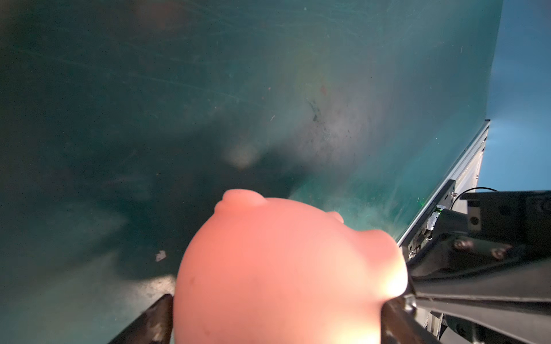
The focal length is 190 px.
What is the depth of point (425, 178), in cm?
32.9
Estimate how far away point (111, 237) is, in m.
0.103
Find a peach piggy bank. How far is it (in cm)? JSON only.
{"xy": [284, 277], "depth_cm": 7.4}
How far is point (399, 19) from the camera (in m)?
0.188
